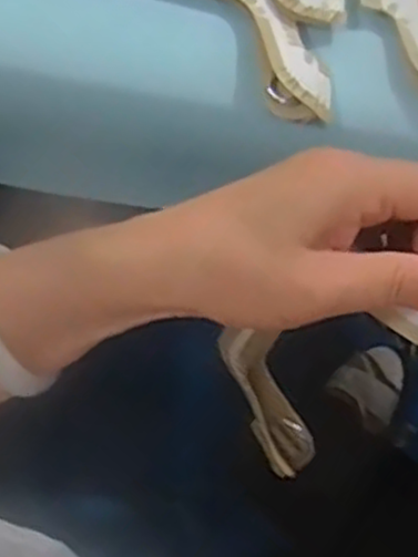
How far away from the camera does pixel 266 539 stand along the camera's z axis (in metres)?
0.779

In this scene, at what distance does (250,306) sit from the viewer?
30.0cm

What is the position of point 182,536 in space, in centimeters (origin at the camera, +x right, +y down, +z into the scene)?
(-2.6, 23.5, 79.2)

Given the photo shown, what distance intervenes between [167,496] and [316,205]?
56.7 centimetres

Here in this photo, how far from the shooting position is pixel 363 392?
103.8cm

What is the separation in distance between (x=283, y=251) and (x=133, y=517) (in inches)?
22.45

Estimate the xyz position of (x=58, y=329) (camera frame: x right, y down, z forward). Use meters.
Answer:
(-0.060, 0.019, 0.323)

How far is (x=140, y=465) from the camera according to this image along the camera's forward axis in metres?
0.811

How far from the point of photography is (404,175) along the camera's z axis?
298 mm

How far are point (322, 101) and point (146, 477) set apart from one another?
0.505 m

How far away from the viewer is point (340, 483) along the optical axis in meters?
0.771

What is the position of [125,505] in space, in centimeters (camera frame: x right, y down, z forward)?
(-8.0, 21.1, 80.3)

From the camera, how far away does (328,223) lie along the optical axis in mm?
295

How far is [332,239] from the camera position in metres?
0.302

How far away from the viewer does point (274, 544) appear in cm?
77.6
